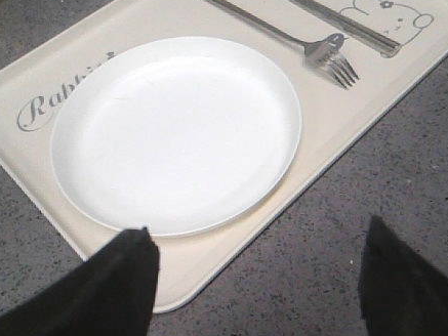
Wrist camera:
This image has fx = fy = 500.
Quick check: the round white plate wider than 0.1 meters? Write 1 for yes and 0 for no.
1
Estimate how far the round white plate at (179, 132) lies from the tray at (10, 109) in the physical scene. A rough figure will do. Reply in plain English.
Close to 0.15 meters.
